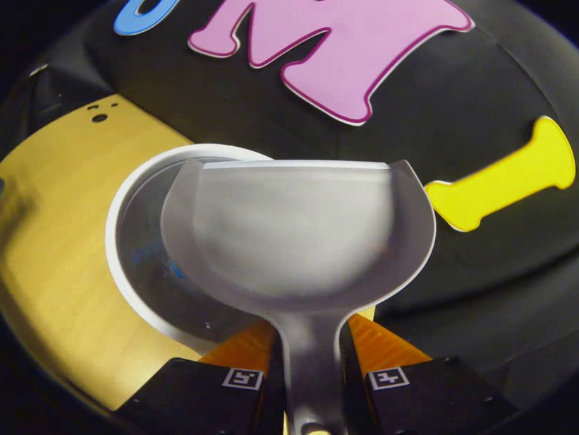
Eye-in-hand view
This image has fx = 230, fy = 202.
When the spot at <306, 243> and the spot at <278, 91> are compared by distance to the camera, the closer is the spot at <306, 243>.
The range from the camera to the spot at <467, 311> is 18.5 inches.
Looking through the camera, the spot at <240, 195> is about 7.4 inches away.
Of the spot at <450, 105> and the spot at <494, 206>, the lower depth value goes to the spot at <450, 105>.
From the lens, the spot at <361, 380> is about 2.6 inches away.
A string stretched from the spot at <278, 91> to the spot at <494, 206> would measure 17.7 inches.
